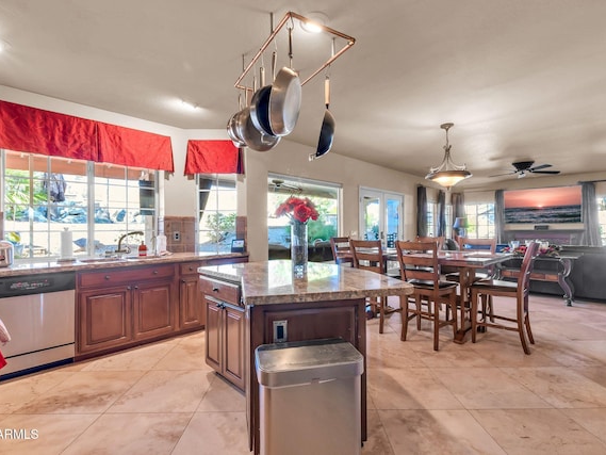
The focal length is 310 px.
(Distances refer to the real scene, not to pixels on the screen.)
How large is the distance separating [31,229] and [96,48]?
1978 mm

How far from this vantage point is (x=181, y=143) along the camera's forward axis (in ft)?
13.2

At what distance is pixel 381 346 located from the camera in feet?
10.1

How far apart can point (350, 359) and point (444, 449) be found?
3.02 feet

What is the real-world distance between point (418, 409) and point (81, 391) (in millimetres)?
2414

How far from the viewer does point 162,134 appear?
388cm

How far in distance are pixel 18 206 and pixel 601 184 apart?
10.8 m

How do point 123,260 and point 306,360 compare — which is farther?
point 123,260

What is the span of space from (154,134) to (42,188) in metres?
1.29

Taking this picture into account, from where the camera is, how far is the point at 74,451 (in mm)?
1660

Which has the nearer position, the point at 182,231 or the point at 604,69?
the point at 604,69

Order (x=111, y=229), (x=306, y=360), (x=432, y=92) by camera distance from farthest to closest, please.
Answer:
1. (x=111, y=229)
2. (x=432, y=92)
3. (x=306, y=360)

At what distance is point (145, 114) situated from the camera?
3558 millimetres

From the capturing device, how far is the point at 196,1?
1.80 m

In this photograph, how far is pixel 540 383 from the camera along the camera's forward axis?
2.35m

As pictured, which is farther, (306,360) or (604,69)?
(604,69)

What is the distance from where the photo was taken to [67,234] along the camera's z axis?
3.06 metres

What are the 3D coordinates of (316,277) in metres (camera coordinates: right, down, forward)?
(0.09, 0.31, 1.88)

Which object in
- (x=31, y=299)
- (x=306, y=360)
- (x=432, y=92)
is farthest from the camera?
(x=432, y=92)

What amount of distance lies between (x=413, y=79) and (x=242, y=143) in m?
1.65

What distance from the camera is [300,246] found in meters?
2.09

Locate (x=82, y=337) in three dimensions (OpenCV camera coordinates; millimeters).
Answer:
(-1976, 984, 2735)

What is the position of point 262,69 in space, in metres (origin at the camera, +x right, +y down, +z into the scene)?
(-0.27, -1.05, 2.04)
